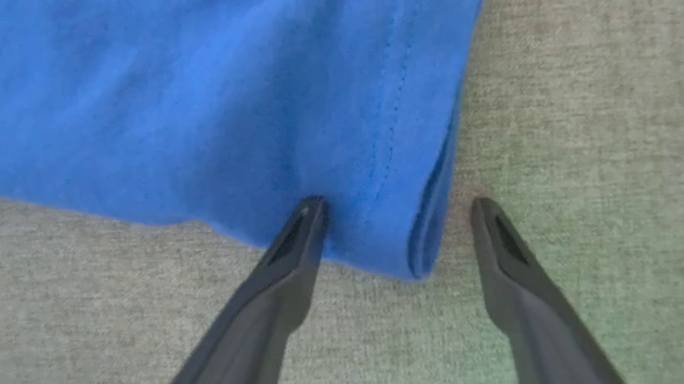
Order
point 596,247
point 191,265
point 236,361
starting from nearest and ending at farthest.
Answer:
point 236,361 → point 596,247 → point 191,265

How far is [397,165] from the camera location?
9.2 centimetres

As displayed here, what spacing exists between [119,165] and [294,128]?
4.1cm

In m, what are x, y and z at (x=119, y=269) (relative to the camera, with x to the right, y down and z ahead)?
(-0.059, 0.020, 0.118)

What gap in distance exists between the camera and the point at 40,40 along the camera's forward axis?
0.105m

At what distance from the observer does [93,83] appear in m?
0.103

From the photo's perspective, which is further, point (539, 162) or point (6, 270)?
point (6, 270)

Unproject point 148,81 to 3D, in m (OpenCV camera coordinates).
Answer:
(-0.046, -0.027, 0.100)

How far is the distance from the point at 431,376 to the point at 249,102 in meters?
0.081

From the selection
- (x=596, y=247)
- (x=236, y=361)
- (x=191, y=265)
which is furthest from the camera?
(x=191, y=265)

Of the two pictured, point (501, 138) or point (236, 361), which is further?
point (501, 138)

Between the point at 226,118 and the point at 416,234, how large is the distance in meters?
0.050

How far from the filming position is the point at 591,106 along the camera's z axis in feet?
0.294

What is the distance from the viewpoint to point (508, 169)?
95mm

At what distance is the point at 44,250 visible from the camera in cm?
12.1

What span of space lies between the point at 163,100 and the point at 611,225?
112mm

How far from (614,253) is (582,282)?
0.035 ft

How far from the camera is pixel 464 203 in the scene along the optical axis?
3.88 inches

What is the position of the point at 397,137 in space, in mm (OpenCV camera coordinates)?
(13, -12, 91)

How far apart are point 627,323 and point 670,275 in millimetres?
16

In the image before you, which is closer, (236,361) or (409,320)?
(236,361)

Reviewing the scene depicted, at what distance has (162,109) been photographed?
3.88 inches

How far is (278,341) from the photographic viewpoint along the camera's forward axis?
0.257 feet
